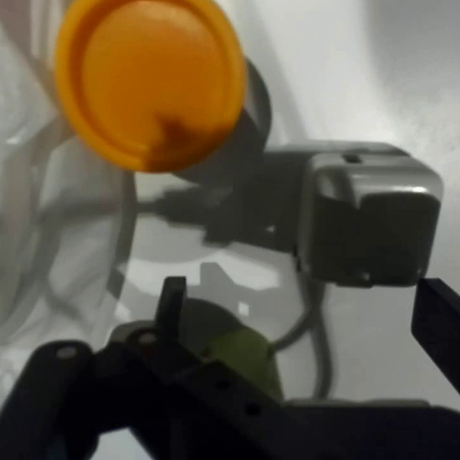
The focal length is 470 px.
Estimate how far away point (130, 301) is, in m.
0.220
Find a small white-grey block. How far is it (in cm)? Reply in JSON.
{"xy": [369, 218], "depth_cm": 14.5}
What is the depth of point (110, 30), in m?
0.119
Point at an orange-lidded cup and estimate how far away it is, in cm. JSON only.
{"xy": [152, 84], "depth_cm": 12.4}
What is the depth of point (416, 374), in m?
0.224
